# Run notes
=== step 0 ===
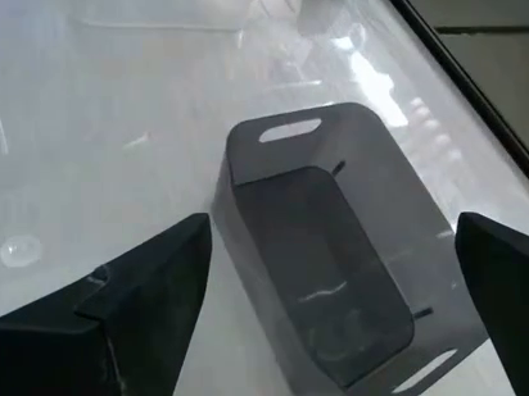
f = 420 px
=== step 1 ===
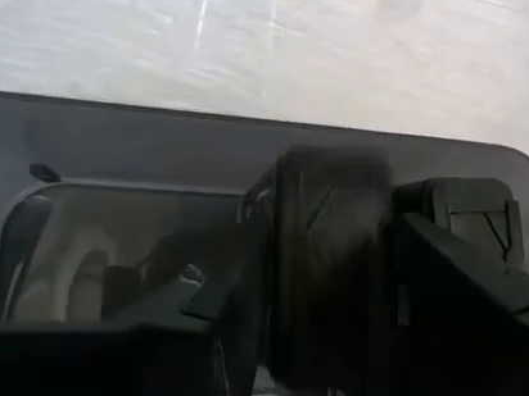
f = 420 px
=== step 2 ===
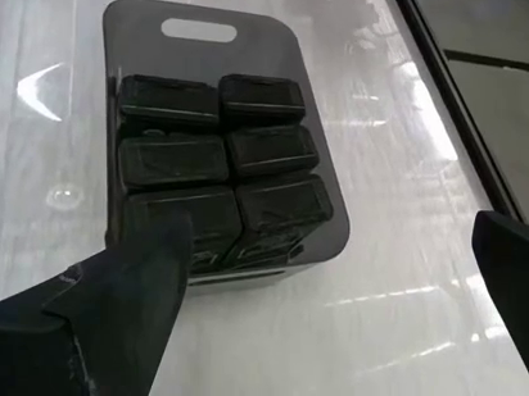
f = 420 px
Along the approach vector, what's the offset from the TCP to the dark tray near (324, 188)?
14 centimetres
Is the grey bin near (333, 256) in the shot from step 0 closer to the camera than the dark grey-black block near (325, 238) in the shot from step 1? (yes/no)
no
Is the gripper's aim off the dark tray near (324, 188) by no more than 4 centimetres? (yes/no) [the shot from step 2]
no
